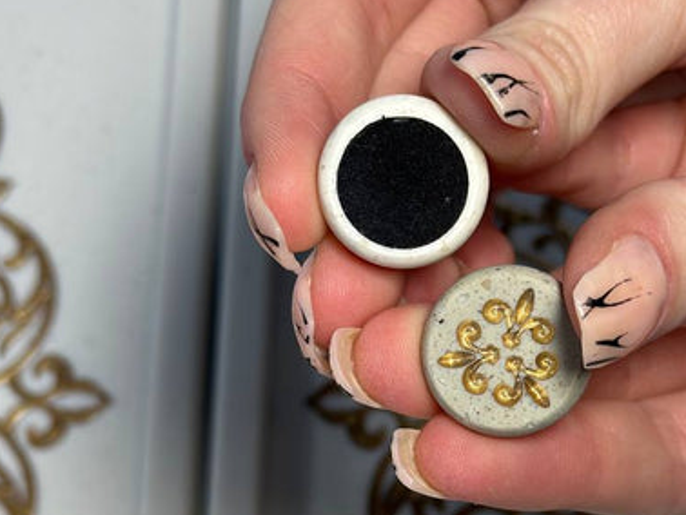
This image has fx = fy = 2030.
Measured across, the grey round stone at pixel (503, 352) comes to 2.6 centimetres.
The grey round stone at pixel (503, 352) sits 31.6 centimetres from the camera.
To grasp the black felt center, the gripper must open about 2.1 centimetres.
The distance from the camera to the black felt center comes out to 31.7 centimetres.
